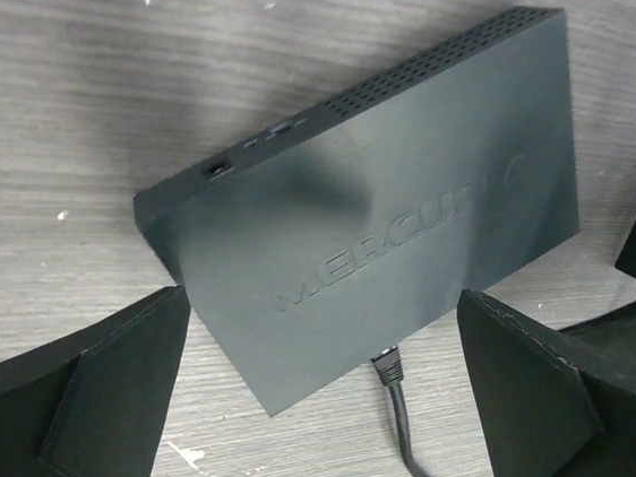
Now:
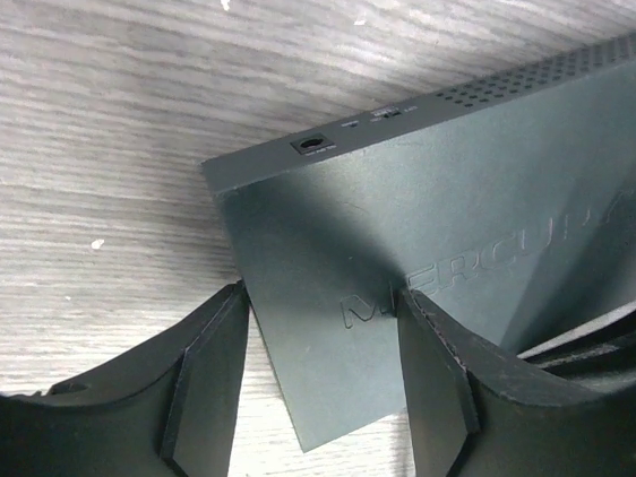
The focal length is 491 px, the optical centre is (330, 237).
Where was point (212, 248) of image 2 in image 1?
hidden
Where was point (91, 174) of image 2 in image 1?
[49, 155]
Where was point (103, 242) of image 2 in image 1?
[67, 213]
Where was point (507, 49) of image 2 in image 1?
[412, 18]
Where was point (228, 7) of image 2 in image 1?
[150, 1]
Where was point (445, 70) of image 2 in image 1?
[356, 41]
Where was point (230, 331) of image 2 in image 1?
on the gripper
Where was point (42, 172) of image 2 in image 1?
[7, 156]
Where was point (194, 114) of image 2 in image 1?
[132, 97]
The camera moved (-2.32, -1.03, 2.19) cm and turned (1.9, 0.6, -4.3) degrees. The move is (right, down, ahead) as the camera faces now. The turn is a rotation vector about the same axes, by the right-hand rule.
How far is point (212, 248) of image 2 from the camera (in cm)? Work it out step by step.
In image 1: hidden, so can't triangulate
Depth ~ 14.8 cm
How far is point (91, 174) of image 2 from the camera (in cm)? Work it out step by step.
In image 1: (49, 155)
Lens distortion: small
With the camera's turn undone = (49, 155) rotated by (-1.9, -0.6, 4.3) degrees = (50, 150)
Shift in x = 50 - 91 = -41 px
Pixels from centre = 50 - 330 = -280 px
Depth = (focal length * move right - pixels from centre * move ahead) / shift = (491 * (-2.32) - (-280) * 2.19) / (-41) = (-1139.12 - (-613.2)) / (-41) = -525.92 / (-41) = 12.8 cm
